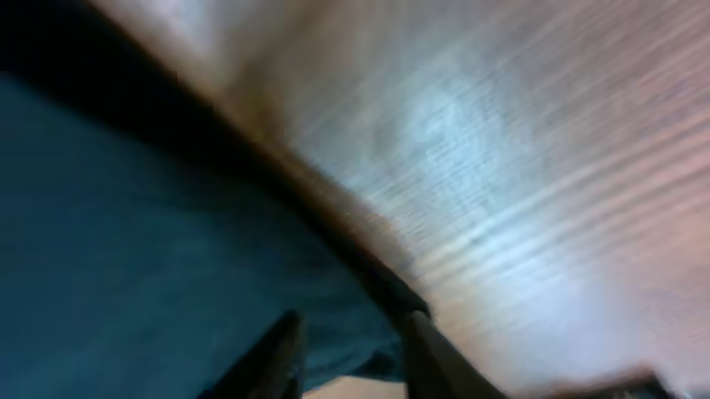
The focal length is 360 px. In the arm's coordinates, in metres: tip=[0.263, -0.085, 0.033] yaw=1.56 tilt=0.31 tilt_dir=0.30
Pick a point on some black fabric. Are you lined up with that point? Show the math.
Black fabric: pixel (159, 258)
Going straight down, the gripper lands at: (340, 218)
Gap right in the image ≈ -0.069 m
Gap up in the image ≈ -0.018 m
Image right, in the arm's axes = (cos(yaw), sin(yaw)) = (cos(1.56), sin(1.56)) = (0.011, 1.000)
Image up, in the arm's axes = (-sin(yaw), cos(yaw)) = (-1.000, 0.011)
Move = gap right × image right + gap up × image up = -0.069 × (0.011, 1.000) + (-0.018) × (-1.000, 0.011) = (0.017, -0.069) m
New position = tip + move = (0.263, -0.085) + (0.017, -0.069) = (0.280, -0.154) m
Distance to move = √(0.017² + (-0.069)²) = 0.071 m
Lined up (within 0.02 m)? 0.071 ≥ 0.02, so no
